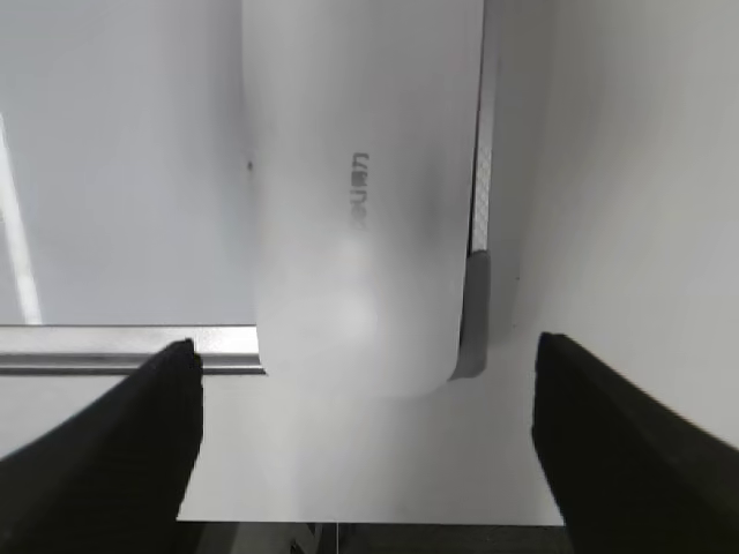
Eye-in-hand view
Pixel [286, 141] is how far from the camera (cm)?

17.7 cm

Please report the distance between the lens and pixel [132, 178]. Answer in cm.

19.2 cm

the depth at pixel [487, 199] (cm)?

19.5 cm

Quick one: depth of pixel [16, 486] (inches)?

2.7 in

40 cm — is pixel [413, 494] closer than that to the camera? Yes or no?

Yes

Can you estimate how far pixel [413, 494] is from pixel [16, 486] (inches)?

7.6 in

